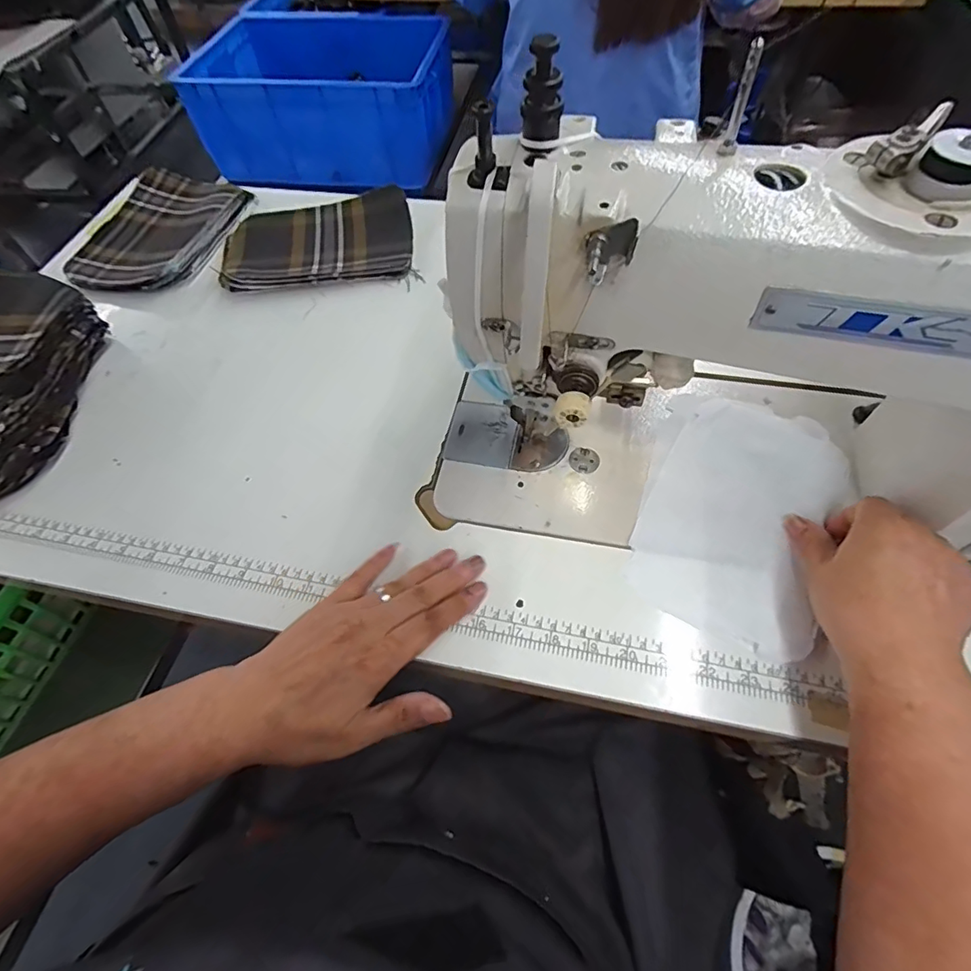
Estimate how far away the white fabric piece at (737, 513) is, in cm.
38.6
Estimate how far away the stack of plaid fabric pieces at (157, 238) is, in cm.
59.1
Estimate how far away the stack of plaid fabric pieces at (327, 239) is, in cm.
57.3
